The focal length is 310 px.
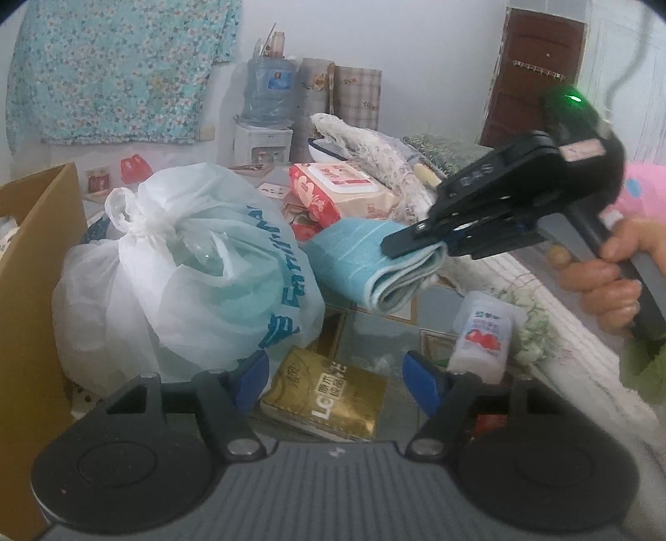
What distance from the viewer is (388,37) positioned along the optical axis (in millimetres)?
1603

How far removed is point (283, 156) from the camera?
1.632m

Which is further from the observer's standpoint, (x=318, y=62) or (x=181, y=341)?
(x=318, y=62)

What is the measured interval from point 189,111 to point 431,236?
1753 millimetres

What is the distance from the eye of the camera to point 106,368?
15.9 centimetres

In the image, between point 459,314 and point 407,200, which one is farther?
point 407,200

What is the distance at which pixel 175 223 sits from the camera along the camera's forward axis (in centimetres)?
19.1

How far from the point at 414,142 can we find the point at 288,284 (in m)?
0.619

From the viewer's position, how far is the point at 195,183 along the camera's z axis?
0.222m

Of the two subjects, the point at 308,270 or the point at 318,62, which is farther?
the point at 318,62

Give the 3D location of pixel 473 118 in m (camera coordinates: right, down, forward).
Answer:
(1.250, -1.518, 2.390)

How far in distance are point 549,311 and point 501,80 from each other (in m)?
2.990

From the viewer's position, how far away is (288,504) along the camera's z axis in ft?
0.148

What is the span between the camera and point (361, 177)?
45.8cm

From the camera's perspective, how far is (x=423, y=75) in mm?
1906

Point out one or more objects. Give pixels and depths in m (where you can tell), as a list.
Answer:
- gold packet [329, 395]: 0.198 m
- cardboard box [29, 250]
- small white packet [483, 333]: 0.238 m
- knotted white plastic bag [187, 266]: 0.158 m
- folded light-blue towel [366, 258]

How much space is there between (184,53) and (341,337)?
176.3 centimetres

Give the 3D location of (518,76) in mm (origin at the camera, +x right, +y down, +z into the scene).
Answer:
(1641, -1880, 2012)
